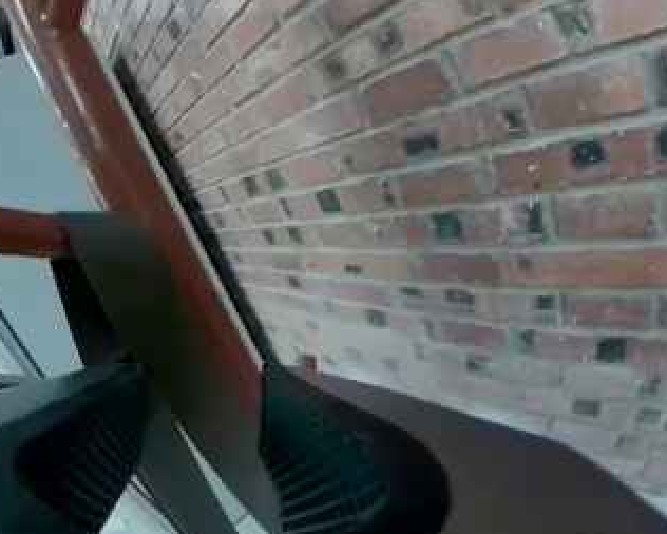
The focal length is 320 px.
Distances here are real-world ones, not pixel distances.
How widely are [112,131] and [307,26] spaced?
0.354 meters

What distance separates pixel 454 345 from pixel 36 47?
0.605m

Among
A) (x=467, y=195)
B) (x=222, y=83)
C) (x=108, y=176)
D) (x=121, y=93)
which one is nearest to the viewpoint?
(x=108, y=176)

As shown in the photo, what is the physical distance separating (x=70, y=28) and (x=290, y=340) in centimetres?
88.1

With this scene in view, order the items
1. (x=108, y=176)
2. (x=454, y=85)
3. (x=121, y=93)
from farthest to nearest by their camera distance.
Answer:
(x=121, y=93)
(x=454, y=85)
(x=108, y=176)

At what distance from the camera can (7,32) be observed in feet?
3.517

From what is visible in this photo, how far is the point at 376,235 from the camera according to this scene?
1.666 feet

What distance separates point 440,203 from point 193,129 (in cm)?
52.5

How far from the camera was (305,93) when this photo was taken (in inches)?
16.37

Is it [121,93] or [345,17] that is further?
[121,93]

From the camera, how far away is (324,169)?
48.6 cm

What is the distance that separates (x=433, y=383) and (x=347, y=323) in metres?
0.201

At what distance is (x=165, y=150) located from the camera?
730 millimetres

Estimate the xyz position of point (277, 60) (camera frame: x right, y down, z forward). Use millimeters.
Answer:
(-62, -295, 400)

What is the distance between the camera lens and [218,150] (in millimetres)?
607

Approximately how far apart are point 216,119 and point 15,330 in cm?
61.3

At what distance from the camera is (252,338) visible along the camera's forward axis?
42.67 inches

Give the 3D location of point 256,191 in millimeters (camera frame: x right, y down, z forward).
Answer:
(-148, -151, 612)

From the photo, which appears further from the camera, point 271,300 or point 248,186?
point 271,300

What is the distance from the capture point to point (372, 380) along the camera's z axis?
0.758 m

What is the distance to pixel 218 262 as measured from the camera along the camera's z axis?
0.919m

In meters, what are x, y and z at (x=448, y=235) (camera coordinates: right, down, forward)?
(0.151, -0.038, 0.436)

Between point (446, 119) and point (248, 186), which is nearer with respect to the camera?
point (446, 119)
